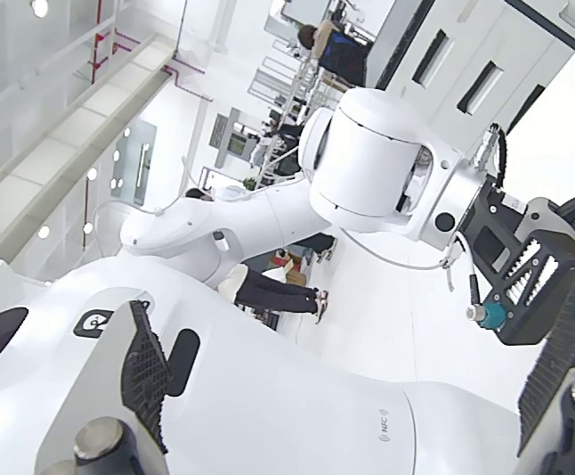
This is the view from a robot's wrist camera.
Give me the range from the camera to pixel <182, 427>. Use cm. Number only.
=> 38.1
Estimate, in the real 3D scene, the distance from pixel <500, 461> to pixel <49, 76>. Use cm. Number only.
=> 587.3
Need to know the nearer one: pixel <49, 76> or pixel <496, 109>.
=> pixel <496, 109>
Which has the larger depth value, pixel <4, 53> or pixel <500, 461>?
=> pixel <4, 53>
So how far away from us is pixel <91, 49> in this picture in cm? Number only.
=> 554.9
Distance of pixel <359, 446> from the lens in cm? Number only.
=> 42.3
